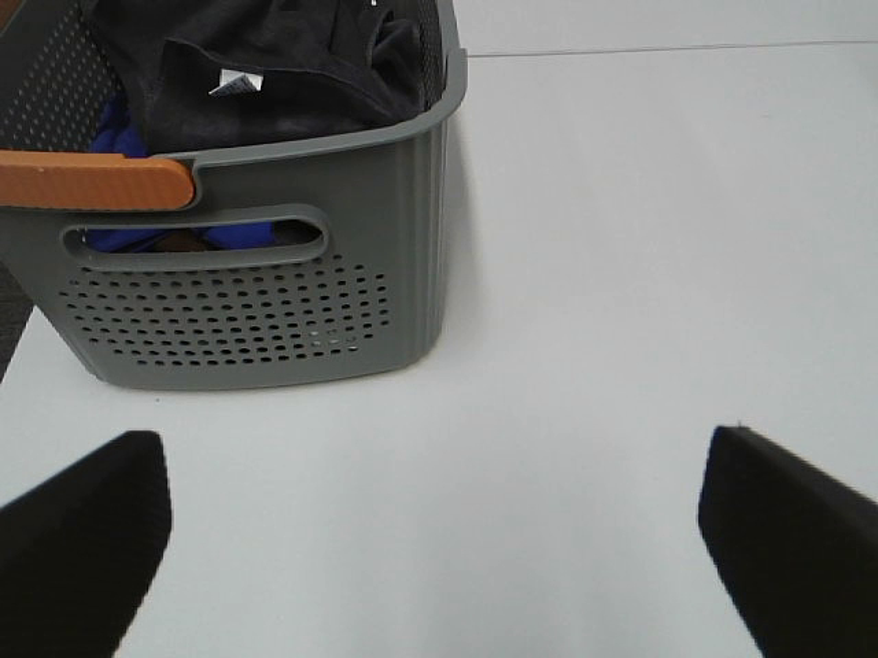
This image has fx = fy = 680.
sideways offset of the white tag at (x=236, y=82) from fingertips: 120 mm left
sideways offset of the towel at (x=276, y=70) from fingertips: 97 mm left
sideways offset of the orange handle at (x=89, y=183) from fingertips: 139 mm left
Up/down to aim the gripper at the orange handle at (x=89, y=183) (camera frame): up
